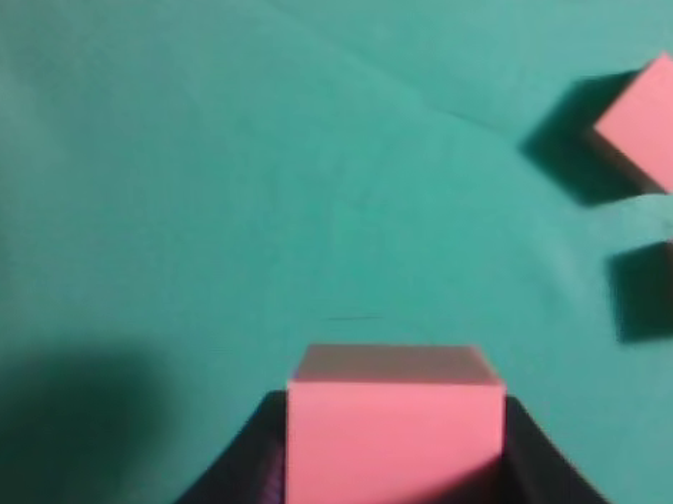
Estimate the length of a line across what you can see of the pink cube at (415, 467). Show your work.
Physical span ≈ 2.9 cm
Opposite edges: (286, 466), (497, 469)
Span in pixels = √((497 − 286)² + (469 − 466)²) = 211 px
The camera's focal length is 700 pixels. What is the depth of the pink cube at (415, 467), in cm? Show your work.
Depth = focal length × physical span ÷ span in pixels = 700 × 2.9 ÷ 211 = 9.6 cm
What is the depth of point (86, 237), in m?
0.263
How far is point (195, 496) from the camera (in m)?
0.084
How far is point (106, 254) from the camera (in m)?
0.262
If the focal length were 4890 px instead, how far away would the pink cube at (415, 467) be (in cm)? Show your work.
Depth = focal length × physical span ÷ span in pixels = 4890 × 2.9 ÷ 211 = 67.2 cm
